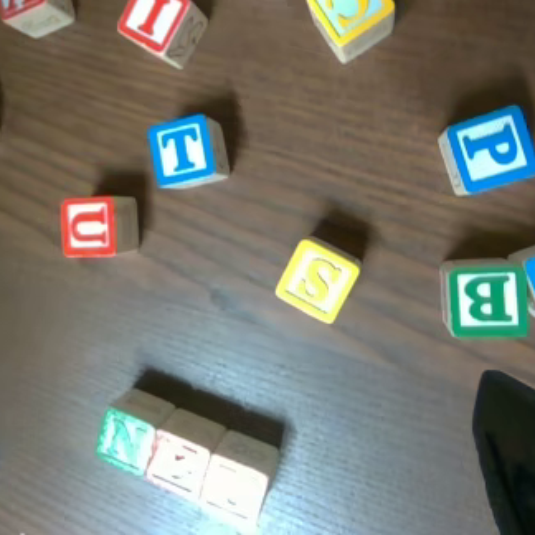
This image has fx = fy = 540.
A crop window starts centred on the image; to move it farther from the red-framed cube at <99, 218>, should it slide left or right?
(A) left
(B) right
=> (B) right
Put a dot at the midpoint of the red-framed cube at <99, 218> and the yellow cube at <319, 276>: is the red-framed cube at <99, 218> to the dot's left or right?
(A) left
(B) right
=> (A) left
